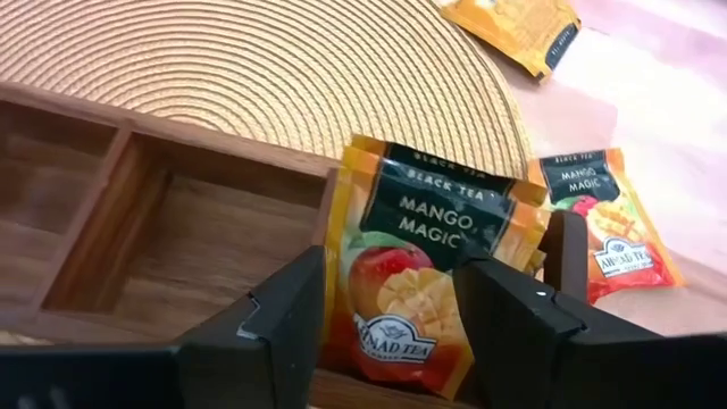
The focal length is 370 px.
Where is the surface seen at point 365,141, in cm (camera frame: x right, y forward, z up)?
(0.1, 12.0, 2.0)

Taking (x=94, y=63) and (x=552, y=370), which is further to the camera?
(x=94, y=63)

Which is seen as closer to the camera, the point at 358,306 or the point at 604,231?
the point at 358,306

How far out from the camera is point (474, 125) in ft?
0.68

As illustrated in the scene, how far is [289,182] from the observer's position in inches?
5.83

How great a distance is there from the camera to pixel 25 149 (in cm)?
16.0

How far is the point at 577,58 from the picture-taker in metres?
0.23

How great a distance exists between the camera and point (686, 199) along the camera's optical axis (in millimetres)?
207

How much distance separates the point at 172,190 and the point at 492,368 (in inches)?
5.85

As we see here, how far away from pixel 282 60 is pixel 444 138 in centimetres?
10.2

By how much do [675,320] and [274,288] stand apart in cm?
20.6

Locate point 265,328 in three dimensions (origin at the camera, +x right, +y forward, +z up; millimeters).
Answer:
(-16, 62, -21)

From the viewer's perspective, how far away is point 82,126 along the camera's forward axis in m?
0.14

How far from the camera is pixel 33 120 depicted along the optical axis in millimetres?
142

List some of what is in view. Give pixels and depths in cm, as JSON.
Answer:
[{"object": "orange mango tea packet", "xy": [426, 267], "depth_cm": 11.8}]

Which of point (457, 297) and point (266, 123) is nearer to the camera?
point (457, 297)

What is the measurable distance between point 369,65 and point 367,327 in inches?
6.02

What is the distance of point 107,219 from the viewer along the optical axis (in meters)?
0.13
